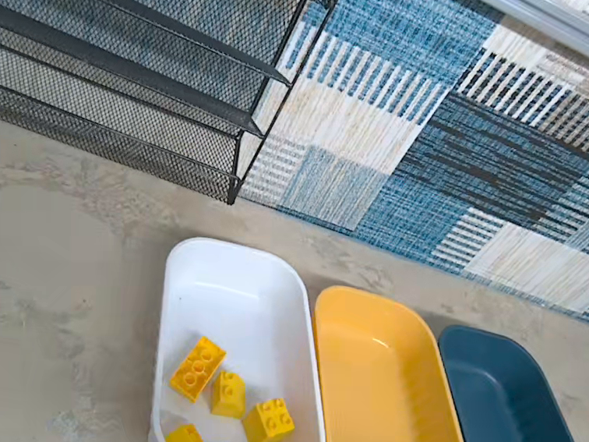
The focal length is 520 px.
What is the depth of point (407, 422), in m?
0.60
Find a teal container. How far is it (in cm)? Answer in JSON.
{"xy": [510, 410], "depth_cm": 68.3}
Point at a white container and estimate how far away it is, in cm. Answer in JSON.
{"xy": [234, 256], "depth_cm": 60.8}
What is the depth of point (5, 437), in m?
0.44
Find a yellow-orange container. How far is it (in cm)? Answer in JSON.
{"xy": [389, 410], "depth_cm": 60.2}
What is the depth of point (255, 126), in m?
0.68
